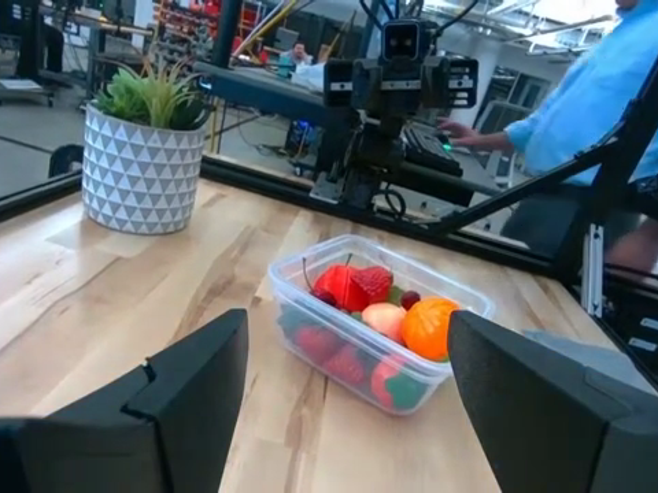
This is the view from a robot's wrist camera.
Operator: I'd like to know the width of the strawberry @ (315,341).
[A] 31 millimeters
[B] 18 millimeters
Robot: [A]
